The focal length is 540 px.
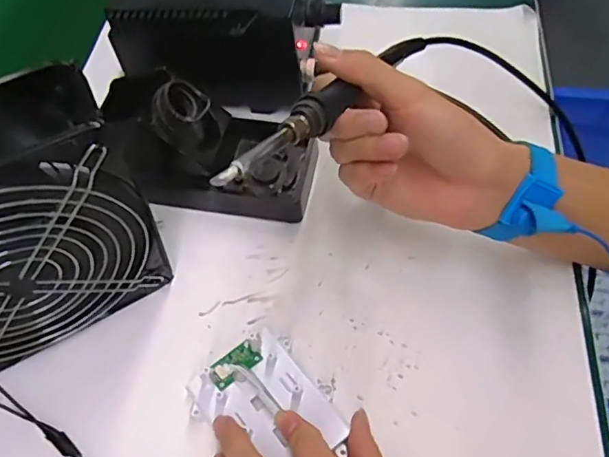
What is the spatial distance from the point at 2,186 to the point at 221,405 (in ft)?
0.529

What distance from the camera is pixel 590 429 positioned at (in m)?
0.295

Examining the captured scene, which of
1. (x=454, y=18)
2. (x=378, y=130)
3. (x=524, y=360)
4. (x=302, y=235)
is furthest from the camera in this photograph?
(x=454, y=18)

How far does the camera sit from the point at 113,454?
295 mm

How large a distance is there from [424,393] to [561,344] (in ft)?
0.292

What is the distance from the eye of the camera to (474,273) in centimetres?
35.6

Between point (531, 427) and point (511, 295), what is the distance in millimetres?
83

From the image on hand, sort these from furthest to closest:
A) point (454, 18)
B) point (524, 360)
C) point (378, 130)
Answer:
point (454, 18)
point (524, 360)
point (378, 130)

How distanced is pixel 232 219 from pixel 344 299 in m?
0.100

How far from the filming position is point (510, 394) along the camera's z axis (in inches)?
12.28

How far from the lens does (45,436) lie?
11.78 inches

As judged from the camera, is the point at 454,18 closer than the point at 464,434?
No

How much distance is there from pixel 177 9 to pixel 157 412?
0.883 feet

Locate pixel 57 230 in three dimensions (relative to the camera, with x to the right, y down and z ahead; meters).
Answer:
(-0.119, 0.001, 0.258)

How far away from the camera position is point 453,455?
0.297m

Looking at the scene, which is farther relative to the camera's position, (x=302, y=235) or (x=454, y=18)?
(x=454, y=18)

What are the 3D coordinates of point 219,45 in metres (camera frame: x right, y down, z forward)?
(-0.061, -0.131, 0.393)

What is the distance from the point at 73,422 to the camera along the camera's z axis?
305 millimetres

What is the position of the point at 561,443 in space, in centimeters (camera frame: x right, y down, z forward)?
(14.1, 11.8, 29.4)

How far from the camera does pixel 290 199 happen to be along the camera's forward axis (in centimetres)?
38.3

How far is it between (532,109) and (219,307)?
28.1 centimetres

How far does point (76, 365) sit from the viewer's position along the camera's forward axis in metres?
0.328

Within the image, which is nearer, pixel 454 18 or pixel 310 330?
pixel 310 330
